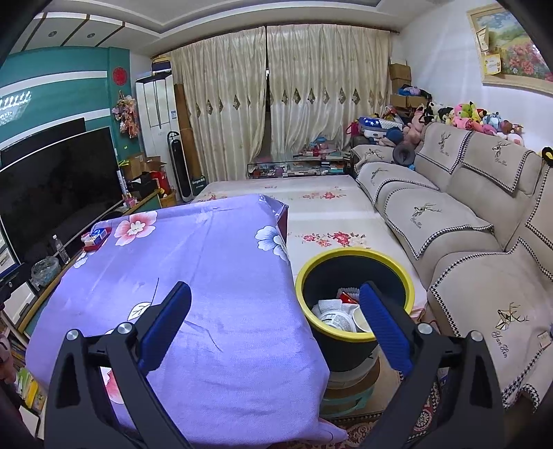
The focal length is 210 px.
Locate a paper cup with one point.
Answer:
(361, 319)

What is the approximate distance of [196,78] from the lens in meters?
2.26

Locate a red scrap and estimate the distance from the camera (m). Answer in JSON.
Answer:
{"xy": [347, 296], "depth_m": 0.459}

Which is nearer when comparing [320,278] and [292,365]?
[292,365]

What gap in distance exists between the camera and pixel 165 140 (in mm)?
2262

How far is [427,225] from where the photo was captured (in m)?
0.85

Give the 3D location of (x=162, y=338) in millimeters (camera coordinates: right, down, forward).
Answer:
(-47, 47, 70)

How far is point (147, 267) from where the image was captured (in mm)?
384

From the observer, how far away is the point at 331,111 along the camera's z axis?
7.864 feet

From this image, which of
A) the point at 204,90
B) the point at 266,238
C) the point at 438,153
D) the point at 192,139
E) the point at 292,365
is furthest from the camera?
the point at 192,139

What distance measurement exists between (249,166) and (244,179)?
0.21 meters

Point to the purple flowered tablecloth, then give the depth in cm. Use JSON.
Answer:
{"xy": [193, 262], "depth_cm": 39.1}

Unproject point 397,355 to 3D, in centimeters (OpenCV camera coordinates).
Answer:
(4.8, 5.0, 6.1)

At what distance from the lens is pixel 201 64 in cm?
214.9

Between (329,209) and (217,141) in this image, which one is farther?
(217,141)

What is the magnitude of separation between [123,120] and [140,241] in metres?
2.32

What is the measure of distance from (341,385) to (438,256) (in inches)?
27.11

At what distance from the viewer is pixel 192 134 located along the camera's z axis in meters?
2.66

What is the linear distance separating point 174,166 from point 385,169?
7.395 ft

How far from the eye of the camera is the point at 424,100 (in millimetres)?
1562

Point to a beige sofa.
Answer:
(466, 221)

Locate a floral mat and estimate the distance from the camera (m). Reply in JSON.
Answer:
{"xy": [321, 207], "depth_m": 1.714}
